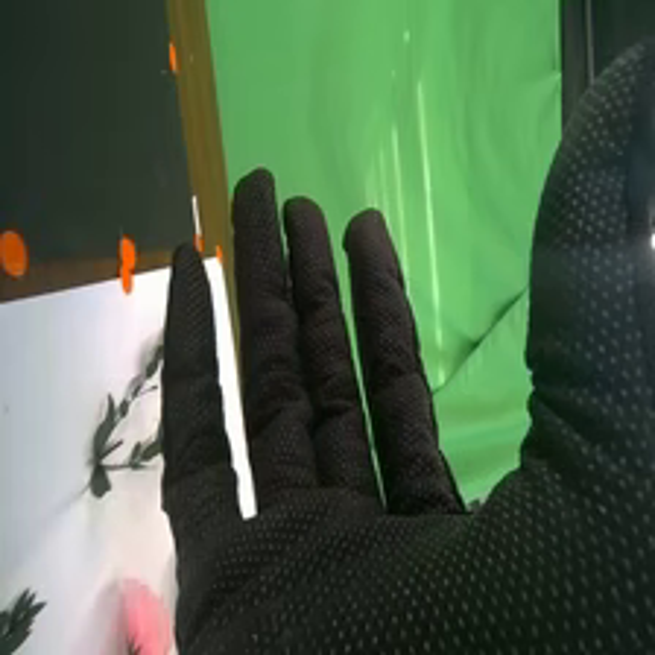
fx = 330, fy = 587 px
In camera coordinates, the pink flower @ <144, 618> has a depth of 0.197m.
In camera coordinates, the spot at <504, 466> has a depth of 1.410m.
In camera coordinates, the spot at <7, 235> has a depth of 0.161m.
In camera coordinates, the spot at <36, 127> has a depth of 0.183m.
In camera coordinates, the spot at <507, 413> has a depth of 1.406m.
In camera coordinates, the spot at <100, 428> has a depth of 0.206m.
